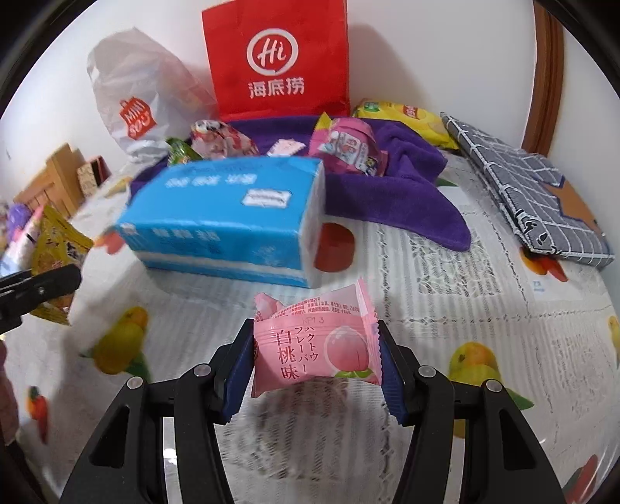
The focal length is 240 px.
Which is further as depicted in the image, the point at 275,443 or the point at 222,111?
the point at 222,111

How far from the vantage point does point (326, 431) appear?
0.098 metres

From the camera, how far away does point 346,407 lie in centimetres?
10.7

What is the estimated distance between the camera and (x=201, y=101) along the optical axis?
33.4 cm

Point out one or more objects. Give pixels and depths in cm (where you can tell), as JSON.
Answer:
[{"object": "grey checked cloth", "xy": [531, 193]}, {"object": "yellow chip bag", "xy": [403, 116], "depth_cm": 32.2}, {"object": "pink peach-flavour snack packet", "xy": [315, 349], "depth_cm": 9.4}]

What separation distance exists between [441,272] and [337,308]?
10.4 cm

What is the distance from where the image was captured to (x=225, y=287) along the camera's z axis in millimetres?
162

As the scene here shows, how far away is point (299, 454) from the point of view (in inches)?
3.52

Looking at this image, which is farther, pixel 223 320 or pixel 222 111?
pixel 222 111

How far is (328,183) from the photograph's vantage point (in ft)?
0.619

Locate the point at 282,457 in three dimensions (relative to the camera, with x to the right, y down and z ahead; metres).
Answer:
(-0.016, 0.095, 0.088)

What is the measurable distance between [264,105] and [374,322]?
37.7 cm

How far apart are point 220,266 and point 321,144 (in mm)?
134

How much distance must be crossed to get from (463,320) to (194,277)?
0.652ft

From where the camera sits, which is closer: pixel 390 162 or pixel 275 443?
pixel 275 443

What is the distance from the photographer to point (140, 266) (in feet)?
0.588

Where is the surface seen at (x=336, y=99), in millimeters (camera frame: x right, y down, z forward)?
(33, -249, 299)

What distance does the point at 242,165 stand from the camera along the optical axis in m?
0.157
